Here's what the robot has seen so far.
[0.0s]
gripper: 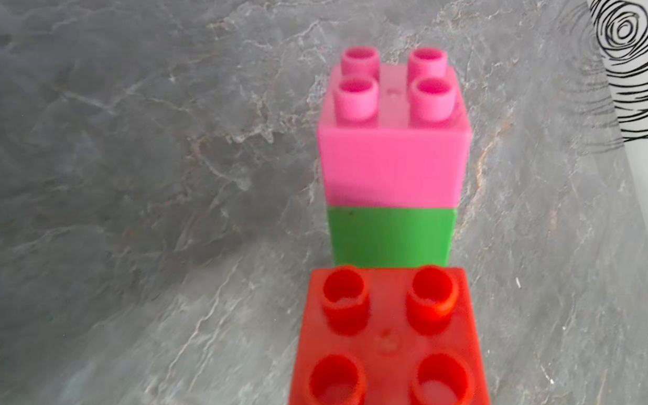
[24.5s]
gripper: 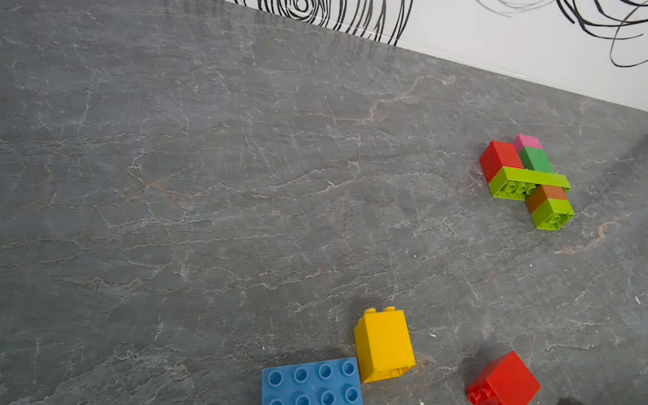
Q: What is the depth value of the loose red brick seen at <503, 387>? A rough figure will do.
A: approx. 23 cm
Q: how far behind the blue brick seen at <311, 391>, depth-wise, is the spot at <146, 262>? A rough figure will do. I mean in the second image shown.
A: approx. 5 cm
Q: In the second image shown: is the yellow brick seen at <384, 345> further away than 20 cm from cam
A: yep
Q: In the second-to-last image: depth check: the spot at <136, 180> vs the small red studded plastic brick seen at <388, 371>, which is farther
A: the spot at <136, 180>
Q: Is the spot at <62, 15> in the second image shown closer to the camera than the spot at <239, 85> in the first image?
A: nope
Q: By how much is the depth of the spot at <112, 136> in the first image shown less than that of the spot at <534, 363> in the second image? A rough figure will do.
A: 14 cm
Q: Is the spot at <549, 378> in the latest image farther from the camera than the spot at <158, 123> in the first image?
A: yep
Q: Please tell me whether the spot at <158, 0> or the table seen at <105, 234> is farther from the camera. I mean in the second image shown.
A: the spot at <158, 0>
